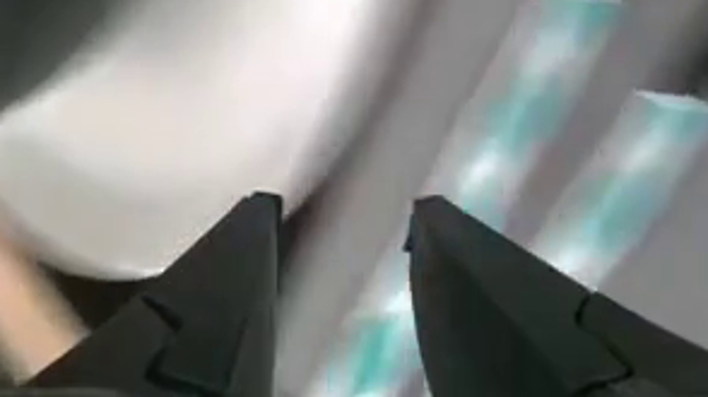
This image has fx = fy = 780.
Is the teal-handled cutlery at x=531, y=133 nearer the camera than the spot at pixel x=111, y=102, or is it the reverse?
The teal-handled cutlery at x=531, y=133

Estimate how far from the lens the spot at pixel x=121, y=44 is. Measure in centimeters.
22.1 cm

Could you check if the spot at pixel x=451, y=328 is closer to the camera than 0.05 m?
No

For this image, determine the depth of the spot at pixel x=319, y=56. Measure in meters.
0.163 m

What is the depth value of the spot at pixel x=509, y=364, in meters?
0.077 m

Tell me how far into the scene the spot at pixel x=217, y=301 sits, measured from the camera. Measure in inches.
2.9 in

